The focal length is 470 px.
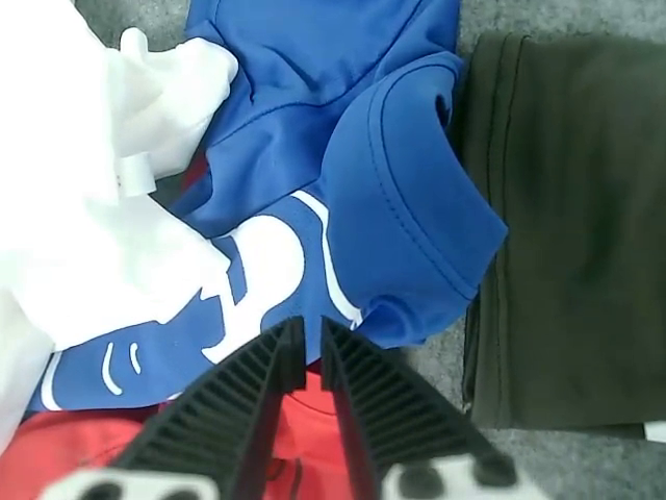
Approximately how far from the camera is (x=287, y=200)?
0.175 m

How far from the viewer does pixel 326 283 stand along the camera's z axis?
15.8 cm

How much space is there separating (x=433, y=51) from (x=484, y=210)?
0.079 m

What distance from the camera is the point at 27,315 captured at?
0.552 ft

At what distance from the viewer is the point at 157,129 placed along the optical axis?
17.7 centimetres

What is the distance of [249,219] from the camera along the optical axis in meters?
0.177

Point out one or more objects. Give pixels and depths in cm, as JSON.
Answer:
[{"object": "red shirt", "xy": [62, 458], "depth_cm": 17.2}, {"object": "blue shirt", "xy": [395, 176], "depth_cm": 14.4}, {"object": "white shirt", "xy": [83, 207], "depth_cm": 14.9}]

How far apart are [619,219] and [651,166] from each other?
0.091 ft

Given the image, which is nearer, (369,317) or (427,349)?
(369,317)

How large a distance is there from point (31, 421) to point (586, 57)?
0.865ft

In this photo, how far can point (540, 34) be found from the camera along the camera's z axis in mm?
199

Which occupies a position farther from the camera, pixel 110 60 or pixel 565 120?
pixel 565 120

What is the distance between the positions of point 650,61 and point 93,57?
0.720 feet

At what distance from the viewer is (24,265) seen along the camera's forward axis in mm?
160

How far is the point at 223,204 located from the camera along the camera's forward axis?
178 millimetres

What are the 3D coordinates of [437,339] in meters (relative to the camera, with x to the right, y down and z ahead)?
(0.048, 0.040, 0.212)

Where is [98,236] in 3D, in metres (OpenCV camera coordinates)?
(-0.076, -0.005, 0.154)

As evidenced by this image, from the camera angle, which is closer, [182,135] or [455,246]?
[455,246]
